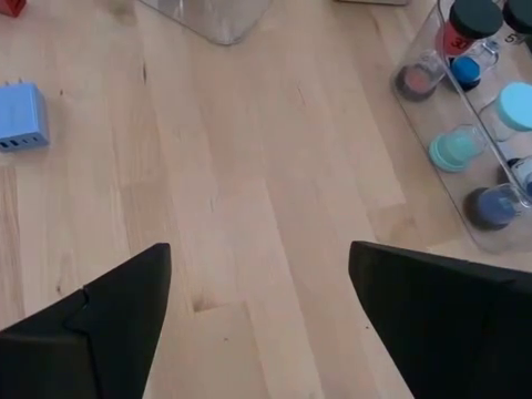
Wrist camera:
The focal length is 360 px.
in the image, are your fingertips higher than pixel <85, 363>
yes

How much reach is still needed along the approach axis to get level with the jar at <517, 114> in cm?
20.6 cm

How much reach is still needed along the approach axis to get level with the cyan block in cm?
24.6 cm

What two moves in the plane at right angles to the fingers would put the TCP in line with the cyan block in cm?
21.2 cm left / 2.3 cm up

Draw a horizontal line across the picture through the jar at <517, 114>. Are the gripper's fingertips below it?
yes

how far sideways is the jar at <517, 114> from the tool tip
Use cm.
22.5 cm right

